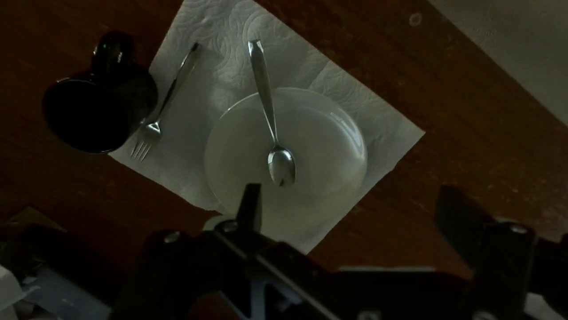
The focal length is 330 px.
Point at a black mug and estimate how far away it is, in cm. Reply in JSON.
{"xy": [120, 97], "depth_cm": 32.0}
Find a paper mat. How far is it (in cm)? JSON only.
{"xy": [301, 62], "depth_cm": 40.0}
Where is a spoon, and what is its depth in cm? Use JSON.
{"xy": [269, 111], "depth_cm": 39.9}
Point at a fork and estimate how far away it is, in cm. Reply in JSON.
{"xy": [172, 90], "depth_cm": 40.8}
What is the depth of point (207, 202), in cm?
49.5
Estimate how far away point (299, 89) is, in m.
0.390
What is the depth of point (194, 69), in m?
0.401
